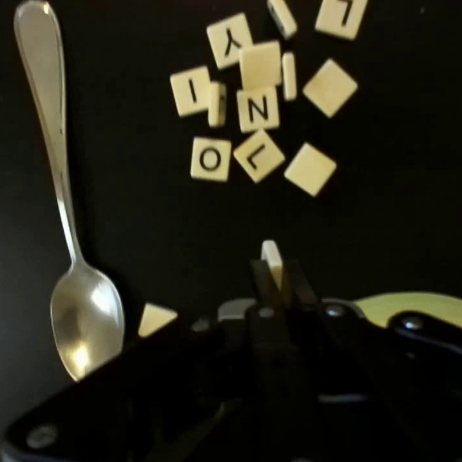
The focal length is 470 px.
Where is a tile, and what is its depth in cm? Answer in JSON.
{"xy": [229, 33], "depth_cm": 22.1}
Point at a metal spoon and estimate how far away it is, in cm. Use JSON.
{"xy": [86, 303], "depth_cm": 25.9}
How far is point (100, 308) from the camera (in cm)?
25.7
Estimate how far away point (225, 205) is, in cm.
24.6
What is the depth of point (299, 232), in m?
0.245
